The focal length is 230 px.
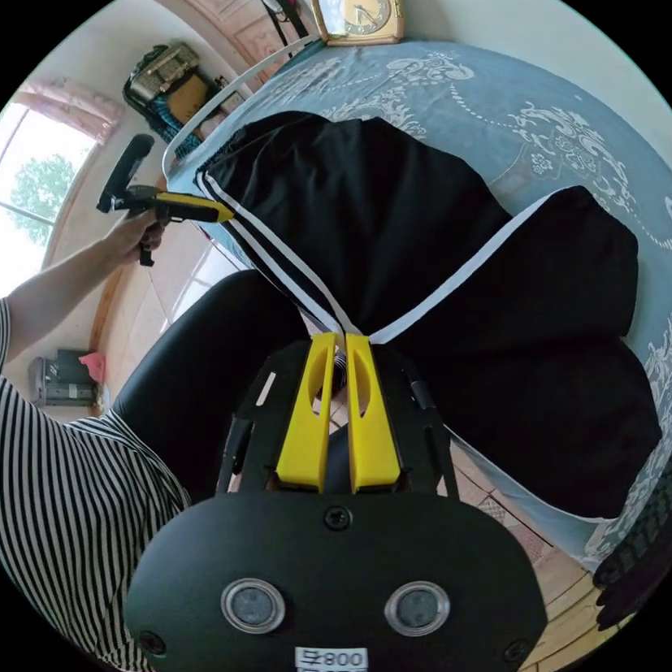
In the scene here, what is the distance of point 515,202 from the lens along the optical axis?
0.724 ft

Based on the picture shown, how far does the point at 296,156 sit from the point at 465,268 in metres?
0.348

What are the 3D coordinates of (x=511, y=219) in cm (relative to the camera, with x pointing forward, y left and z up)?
(20.0, -20.6, 13.8)

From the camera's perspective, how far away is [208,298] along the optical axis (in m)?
0.345

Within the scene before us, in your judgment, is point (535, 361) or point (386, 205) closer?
point (535, 361)

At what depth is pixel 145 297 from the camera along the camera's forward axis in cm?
162.2

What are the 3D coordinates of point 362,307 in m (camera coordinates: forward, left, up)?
(0.262, -0.031, 0.033)

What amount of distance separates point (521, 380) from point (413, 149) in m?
0.335

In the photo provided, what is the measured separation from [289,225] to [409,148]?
215mm

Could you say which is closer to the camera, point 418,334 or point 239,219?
point 418,334

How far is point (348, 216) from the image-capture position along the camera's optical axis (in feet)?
0.943

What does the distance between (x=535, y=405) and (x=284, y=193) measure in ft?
1.499

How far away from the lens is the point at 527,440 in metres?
0.177

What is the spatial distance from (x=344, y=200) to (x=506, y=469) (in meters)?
0.399

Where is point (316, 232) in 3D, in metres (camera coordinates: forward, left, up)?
(0.298, 0.027, 0.143)

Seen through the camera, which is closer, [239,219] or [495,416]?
[495,416]

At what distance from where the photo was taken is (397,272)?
251mm

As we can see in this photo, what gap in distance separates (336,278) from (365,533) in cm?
26.4

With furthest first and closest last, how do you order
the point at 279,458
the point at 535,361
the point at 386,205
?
the point at 386,205 → the point at 535,361 → the point at 279,458

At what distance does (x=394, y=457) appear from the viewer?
6.3 centimetres

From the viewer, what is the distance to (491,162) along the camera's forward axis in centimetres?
23.9

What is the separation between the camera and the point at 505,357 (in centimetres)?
20.1

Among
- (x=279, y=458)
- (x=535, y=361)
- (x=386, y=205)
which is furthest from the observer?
(x=386, y=205)
